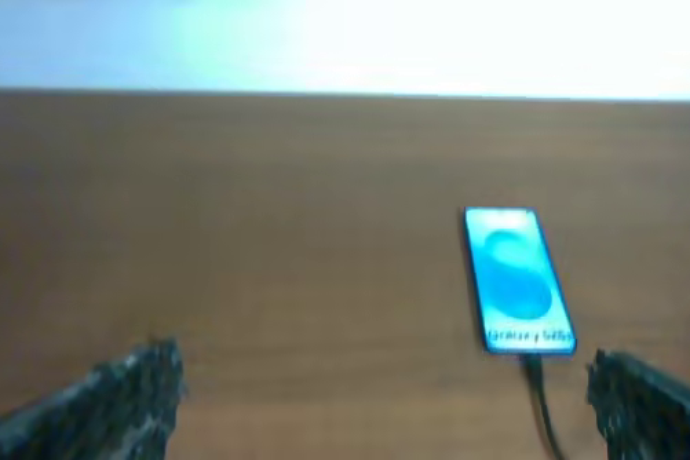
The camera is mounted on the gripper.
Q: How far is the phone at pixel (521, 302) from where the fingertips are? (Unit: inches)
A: 12.1 inches
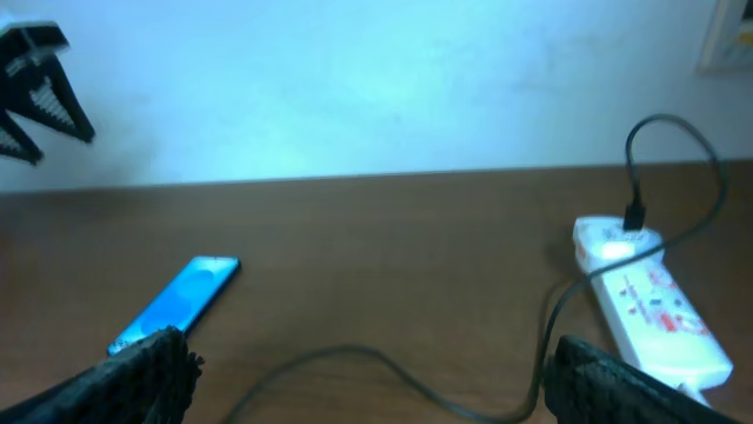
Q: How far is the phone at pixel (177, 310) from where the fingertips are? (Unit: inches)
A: 16.1 inches
